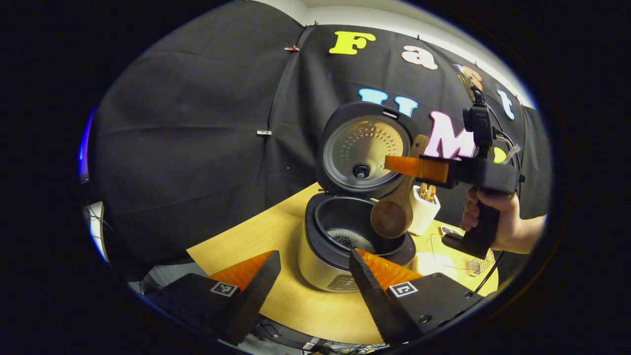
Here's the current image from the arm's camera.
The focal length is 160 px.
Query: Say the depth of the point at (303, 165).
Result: 0.914 m
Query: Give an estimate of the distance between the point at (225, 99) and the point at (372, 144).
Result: 0.671 m
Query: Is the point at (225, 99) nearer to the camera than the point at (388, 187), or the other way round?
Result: the point at (388, 187)
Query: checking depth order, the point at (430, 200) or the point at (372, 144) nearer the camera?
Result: the point at (372, 144)
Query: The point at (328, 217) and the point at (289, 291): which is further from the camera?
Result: the point at (328, 217)
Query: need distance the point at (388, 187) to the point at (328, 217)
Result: 0.166 m
